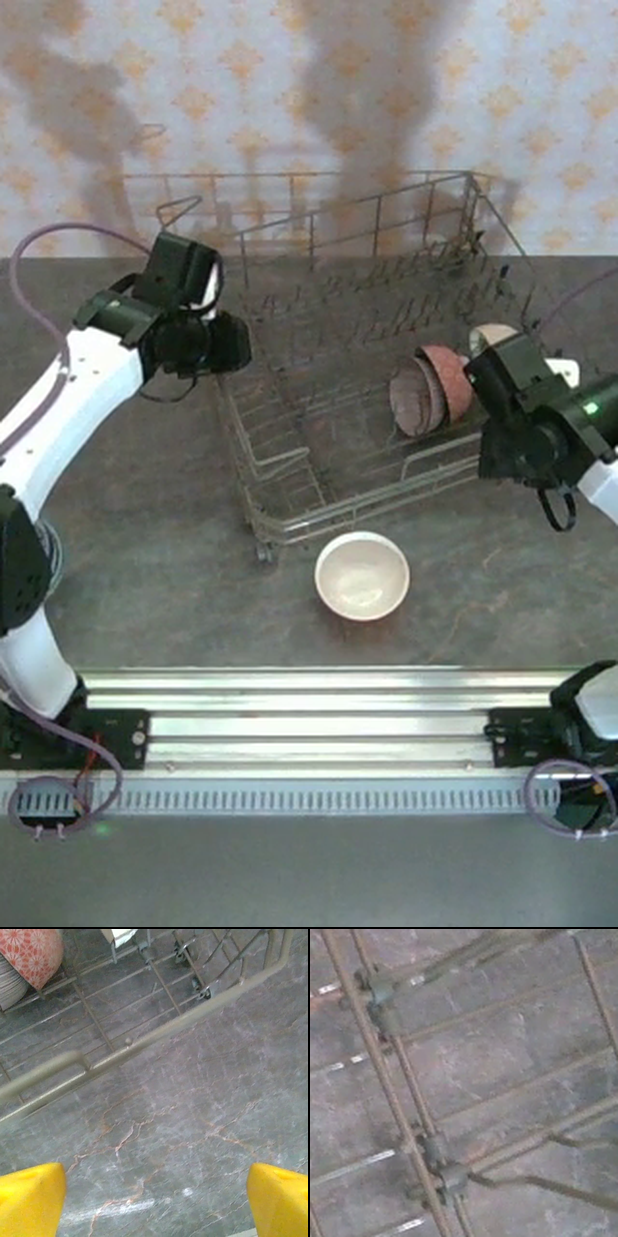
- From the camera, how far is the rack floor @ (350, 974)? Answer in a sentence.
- The distance between the lens and the rack floor @ (350, 974) is 29.9 centimeters.
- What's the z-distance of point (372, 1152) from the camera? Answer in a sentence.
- Point (372, 1152) sits 29.3 centimeters from the camera.
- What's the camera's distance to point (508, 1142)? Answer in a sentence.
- The scene depth at point (508, 1142) is 32.6 centimeters.
